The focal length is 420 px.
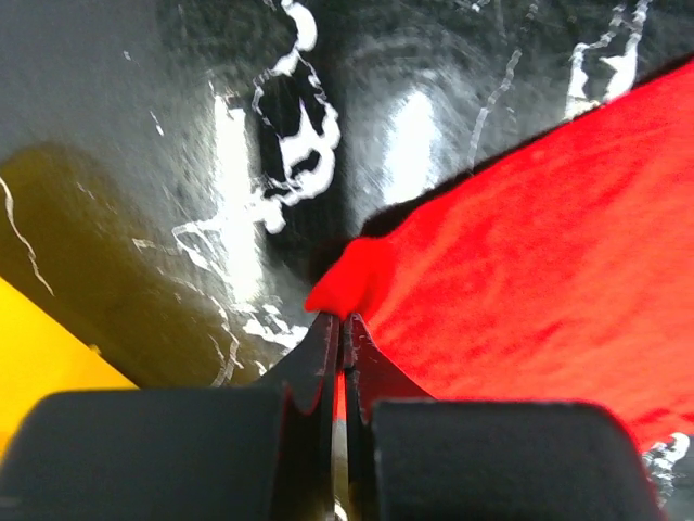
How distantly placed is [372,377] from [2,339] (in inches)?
4.27

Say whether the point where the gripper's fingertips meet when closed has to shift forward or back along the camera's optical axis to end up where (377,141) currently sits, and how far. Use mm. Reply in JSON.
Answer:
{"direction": "back", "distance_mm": 26}

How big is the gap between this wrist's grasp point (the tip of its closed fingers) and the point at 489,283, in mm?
53

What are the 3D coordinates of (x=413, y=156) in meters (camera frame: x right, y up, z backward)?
(0.020, 0.032, -0.127)

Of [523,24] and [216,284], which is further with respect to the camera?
[216,284]

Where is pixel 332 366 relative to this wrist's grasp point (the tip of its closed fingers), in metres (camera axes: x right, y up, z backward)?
(-0.002, -0.004, 0.054)

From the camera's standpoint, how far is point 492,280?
149 mm

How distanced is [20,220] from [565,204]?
17.0cm

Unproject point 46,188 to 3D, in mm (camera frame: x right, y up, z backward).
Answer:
(-89, 22, -123)

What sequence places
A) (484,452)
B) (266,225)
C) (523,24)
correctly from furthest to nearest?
(266,225) > (523,24) > (484,452)

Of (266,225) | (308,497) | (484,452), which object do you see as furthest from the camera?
(266,225)

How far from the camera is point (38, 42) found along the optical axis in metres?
0.104

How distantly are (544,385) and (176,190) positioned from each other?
16.3 centimetres

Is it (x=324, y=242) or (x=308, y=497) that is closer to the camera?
(x=308, y=497)

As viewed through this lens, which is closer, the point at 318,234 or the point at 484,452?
the point at 484,452

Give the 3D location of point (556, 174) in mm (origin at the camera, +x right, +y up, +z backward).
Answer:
(65, 28, -130)

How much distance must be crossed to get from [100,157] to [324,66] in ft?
0.225

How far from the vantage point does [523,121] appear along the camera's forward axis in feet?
0.407

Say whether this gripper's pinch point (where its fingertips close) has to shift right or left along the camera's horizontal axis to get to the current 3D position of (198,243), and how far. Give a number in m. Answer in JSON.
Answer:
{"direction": "left", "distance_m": 0.046}

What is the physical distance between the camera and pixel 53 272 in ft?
0.449

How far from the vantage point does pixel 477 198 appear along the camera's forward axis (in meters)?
0.133

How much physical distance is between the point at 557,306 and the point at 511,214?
46 millimetres

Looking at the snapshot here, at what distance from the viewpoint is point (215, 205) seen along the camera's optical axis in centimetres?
13.0

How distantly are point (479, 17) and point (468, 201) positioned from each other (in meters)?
0.051

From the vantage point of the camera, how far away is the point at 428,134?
124 mm

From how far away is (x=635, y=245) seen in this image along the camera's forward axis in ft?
0.475

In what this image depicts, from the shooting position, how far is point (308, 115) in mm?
118
